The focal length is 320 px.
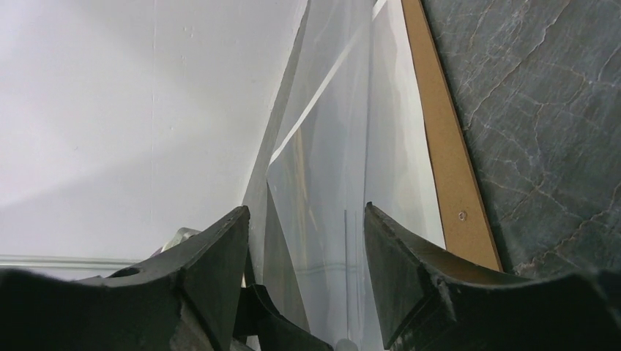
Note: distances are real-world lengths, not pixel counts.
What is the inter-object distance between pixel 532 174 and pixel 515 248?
0.109 feet

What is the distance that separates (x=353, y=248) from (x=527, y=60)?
0.588 ft

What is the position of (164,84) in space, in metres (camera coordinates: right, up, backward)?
(-0.284, 0.182, -0.620)

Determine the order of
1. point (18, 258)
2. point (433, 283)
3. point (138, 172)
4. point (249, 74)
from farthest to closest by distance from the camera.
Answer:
point (18, 258), point (138, 172), point (249, 74), point (433, 283)

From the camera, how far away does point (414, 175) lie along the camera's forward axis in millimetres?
204

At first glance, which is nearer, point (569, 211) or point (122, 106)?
point (569, 211)

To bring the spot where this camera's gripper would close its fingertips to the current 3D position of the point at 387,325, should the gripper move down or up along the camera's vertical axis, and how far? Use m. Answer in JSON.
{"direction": "down", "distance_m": 0.032}

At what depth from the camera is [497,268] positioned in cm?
14.1

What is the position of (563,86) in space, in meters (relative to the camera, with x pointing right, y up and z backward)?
(0.105, 0.037, -0.129)

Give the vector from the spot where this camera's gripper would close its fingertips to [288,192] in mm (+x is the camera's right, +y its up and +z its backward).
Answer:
(-27, -6, -308)

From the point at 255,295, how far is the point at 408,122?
0.235 m

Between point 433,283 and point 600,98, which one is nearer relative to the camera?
point 433,283

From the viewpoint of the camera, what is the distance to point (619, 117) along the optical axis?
0.110 m

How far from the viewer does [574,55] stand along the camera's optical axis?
0.127m

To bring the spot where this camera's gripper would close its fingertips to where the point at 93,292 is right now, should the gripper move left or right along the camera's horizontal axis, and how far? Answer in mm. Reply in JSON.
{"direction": "left", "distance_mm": 28}

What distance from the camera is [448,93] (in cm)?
18.6

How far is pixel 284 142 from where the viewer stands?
1.695 feet

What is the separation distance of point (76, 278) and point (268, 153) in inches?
32.99

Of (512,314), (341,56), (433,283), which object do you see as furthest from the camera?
(341,56)

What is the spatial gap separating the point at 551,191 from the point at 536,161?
15 millimetres

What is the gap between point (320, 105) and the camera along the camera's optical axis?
381mm

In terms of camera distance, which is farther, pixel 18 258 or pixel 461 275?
pixel 18 258

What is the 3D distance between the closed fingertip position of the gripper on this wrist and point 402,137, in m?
0.108

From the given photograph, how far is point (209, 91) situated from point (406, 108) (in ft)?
1.692

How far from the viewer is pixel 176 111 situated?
0.667 metres

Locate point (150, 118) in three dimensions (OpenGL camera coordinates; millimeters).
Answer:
(-339, 124, -674)

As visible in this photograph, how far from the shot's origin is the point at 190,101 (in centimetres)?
65.3
